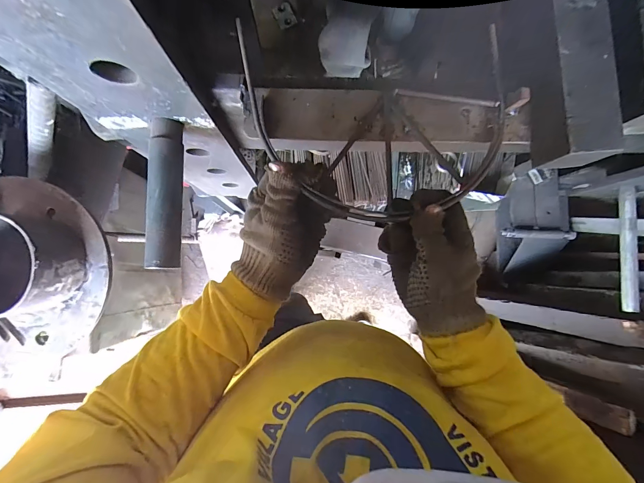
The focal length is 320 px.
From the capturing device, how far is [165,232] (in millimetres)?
333

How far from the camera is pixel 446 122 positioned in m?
0.32

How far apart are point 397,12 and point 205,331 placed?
3.791 feet

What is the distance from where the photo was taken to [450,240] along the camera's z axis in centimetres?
29.4

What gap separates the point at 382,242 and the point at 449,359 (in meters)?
0.12

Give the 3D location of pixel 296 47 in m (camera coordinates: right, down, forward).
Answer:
(-0.104, -0.791, 1.317)

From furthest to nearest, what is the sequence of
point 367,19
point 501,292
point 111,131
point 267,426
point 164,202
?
point 501,292 → point 367,19 → point 111,131 → point 164,202 → point 267,426

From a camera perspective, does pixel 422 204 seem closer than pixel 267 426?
No

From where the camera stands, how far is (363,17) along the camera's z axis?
1.969 feet

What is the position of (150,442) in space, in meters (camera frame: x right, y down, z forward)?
(-0.142, 0.166, 0.263)

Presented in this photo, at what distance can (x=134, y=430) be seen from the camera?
25.9cm

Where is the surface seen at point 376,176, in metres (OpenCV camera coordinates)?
(0.146, -0.174, 0.858)

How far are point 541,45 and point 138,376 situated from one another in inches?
18.76

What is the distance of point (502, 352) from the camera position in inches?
11.17

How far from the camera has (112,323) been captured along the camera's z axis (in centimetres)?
78.6

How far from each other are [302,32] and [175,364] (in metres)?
1.37

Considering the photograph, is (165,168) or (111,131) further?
(111,131)

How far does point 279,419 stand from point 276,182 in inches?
7.55

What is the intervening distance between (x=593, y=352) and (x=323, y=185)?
93.1 centimetres

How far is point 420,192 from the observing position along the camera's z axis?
0.976 feet

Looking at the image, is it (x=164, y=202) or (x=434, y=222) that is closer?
(x=434, y=222)

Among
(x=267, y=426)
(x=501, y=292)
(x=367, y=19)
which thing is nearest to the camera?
(x=267, y=426)

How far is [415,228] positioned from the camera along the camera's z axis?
29.3 centimetres
